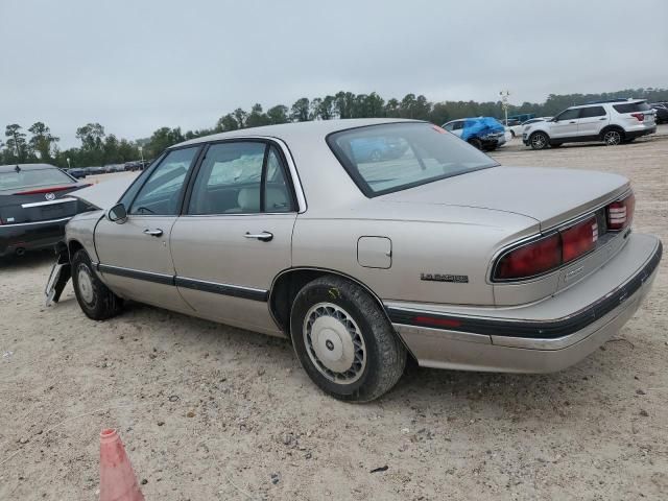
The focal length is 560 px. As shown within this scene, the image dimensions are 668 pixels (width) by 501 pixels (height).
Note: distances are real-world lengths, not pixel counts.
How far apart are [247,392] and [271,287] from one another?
0.70m

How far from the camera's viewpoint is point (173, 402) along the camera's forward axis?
11.0 feet

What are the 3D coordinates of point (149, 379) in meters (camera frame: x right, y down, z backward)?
(-1.22, 0.86, -3.71)

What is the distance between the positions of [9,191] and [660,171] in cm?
1169

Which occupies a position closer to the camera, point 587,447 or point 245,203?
point 587,447

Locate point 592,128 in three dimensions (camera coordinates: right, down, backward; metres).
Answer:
(9.14, -4.30, -19.78)

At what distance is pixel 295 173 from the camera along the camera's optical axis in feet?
10.2

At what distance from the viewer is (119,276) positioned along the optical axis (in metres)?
4.45

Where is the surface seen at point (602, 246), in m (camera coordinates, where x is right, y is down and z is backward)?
(1.34, -0.02, -2.79)

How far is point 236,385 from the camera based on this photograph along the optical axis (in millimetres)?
3500

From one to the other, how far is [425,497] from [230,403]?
1.38 meters

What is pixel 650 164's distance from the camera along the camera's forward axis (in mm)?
12672

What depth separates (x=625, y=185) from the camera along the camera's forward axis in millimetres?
3025

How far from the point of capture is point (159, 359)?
4043 mm

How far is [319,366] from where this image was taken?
3.18 m

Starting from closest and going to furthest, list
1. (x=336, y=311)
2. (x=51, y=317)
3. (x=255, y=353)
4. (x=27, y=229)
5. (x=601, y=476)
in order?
1. (x=601, y=476)
2. (x=336, y=311)
3. (x=255, y=353)
4. (x=51, y=317)
5. (x=27, y=229)

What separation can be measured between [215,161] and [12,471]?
211cm

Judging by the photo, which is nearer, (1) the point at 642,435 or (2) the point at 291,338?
(1) the point at 642,435

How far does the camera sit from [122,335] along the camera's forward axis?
15.1 feet

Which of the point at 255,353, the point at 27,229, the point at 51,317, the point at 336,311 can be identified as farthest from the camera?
the point at 27,229

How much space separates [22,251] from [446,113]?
63962 millimetres

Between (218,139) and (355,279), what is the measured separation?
1639mm

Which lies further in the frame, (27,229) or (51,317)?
(27,229)
